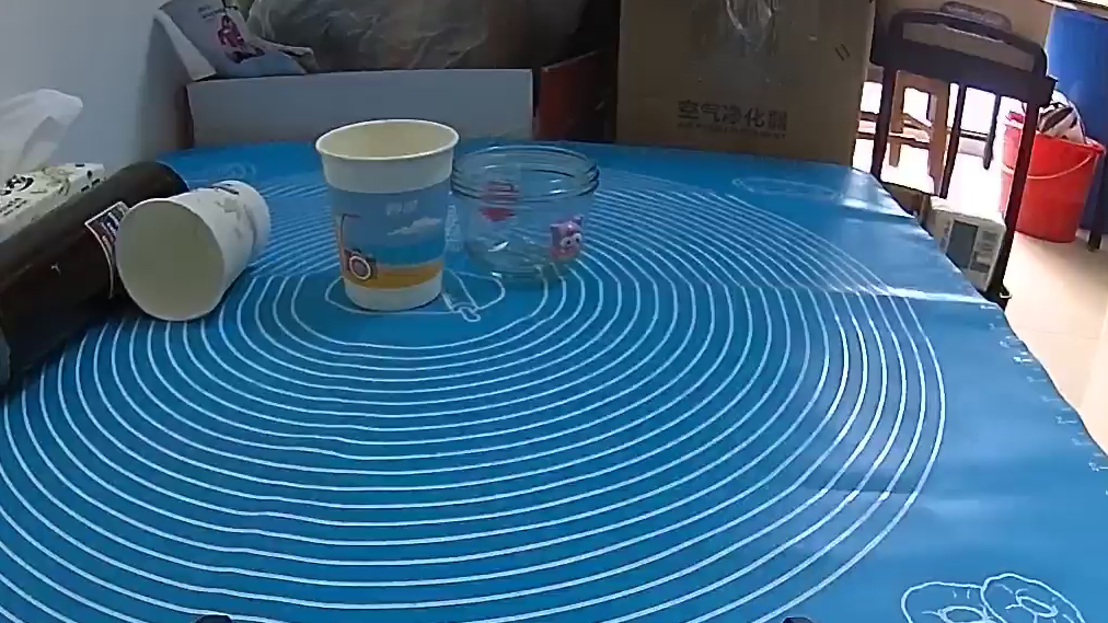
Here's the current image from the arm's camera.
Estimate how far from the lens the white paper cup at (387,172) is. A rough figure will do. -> 36 cm
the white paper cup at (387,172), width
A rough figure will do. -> 6 cm
